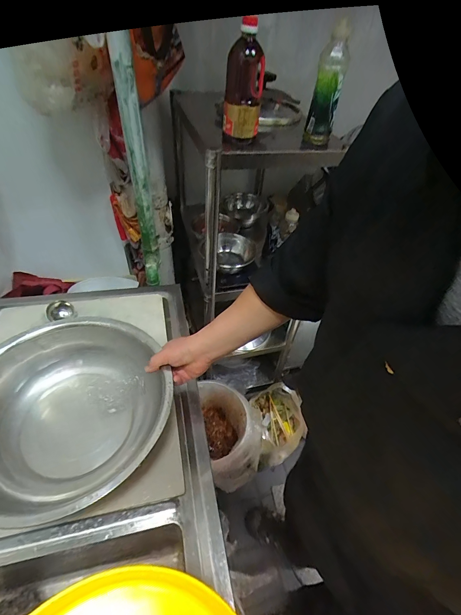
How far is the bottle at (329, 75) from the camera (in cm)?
69.2
